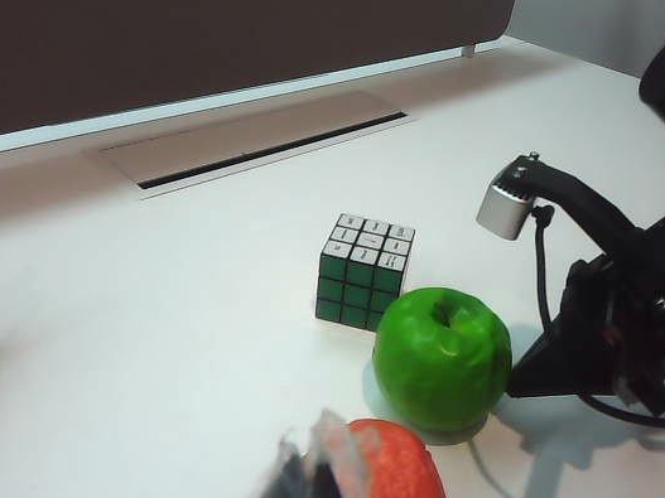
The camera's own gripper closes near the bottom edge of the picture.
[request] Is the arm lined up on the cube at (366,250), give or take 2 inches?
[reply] No
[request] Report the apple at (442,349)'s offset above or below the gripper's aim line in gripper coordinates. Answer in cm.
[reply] Move the gripper 11.2 centimetres down.
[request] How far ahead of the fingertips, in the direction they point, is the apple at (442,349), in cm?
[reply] It's 17.4 centimetres.
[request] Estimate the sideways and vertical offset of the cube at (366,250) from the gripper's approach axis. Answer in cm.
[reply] You'd move 1.0 centimetres to the right and 10.8 centimetres down.
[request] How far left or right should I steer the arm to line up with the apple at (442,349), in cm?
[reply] Just about 5.0 centimetres to the right.
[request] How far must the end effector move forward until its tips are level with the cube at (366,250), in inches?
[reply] That'd be 10.8 inches.
